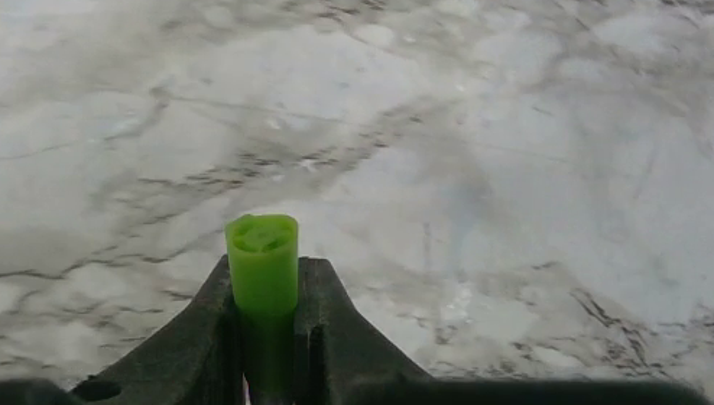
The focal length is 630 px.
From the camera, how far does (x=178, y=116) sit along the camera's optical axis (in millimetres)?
217

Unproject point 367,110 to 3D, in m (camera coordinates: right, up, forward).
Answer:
(0.003, 0.032, 0.222)

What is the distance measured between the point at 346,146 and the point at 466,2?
64mm

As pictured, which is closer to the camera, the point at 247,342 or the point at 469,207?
the point at 247,342

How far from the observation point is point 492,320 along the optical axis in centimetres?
24.3

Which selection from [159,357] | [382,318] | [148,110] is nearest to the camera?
[159,357]

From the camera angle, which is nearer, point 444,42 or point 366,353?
point 366,353

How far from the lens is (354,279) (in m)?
0.23

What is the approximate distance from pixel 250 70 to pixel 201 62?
1.7cm

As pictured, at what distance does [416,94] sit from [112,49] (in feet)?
0.35

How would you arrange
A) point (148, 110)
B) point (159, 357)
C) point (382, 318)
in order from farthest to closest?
point (382, 318) → point (148, 110) → point (159, 357)

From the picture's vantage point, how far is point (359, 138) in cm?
22.4

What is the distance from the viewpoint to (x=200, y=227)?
22.6 centimetres

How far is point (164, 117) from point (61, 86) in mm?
38

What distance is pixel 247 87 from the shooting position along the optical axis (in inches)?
8.54

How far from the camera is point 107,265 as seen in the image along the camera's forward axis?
22.7cm

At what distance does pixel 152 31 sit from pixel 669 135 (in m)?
0.19

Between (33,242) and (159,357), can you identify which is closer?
(159,357)

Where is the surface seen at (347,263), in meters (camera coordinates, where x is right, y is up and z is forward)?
(-0.004, -0.023, 0.233)

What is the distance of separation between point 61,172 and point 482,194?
0.500ft

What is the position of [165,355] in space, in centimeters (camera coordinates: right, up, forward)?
(-2.7, -2.1, 8.5)

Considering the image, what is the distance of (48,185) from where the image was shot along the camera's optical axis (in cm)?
21.8

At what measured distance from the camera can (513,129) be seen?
0.23 meters
